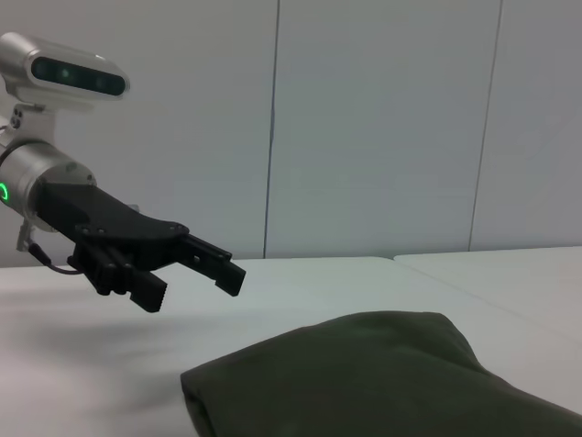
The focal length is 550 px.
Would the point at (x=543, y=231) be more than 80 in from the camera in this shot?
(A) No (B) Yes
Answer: (A)
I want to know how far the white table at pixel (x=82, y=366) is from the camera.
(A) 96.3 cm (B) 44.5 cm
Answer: (B)
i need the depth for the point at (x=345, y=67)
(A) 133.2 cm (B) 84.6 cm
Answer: (B)
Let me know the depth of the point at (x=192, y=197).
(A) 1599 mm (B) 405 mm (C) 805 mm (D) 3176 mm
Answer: (C)
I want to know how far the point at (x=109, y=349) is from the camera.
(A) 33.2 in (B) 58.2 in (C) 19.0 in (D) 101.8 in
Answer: (C)
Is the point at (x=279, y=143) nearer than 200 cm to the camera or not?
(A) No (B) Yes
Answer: (B)
